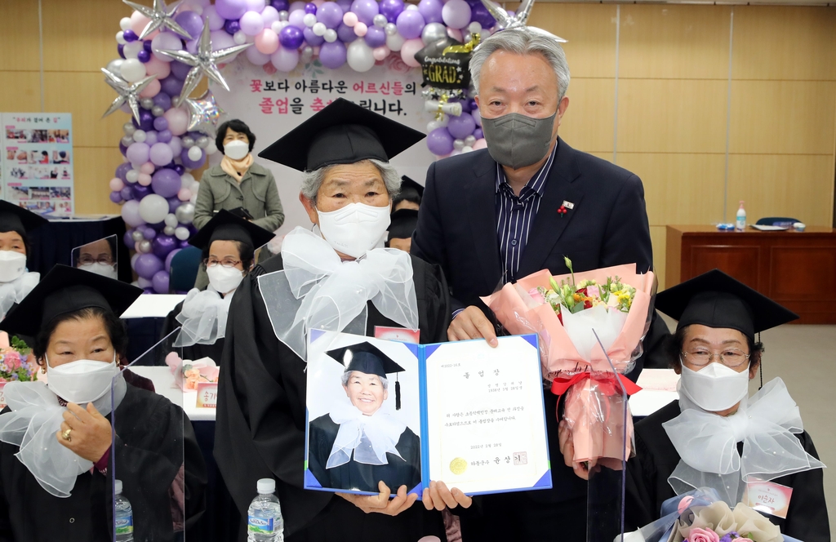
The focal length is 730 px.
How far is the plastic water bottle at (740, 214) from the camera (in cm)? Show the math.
Edge pixels: (741, 200), (740, 231)
Actual size ≈ 36.4 cm
Size in the image = √((741 − 740)² + (231 − 200)²) = 31 px
Distance = focal length × actual size ÷ size in the image = 730 × 36.4 ÷ 31 = 857.2 cm
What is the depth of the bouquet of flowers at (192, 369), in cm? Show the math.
Edge pixels: (170, 370), (219, 370)
Actual size ≈ 22.1 cm
Size in the image = 219 − 170 = 49 px
Distance = focal length × actual size ÷ size in the image = 730 × 22.1 ÷ 49 = 329.2 cm
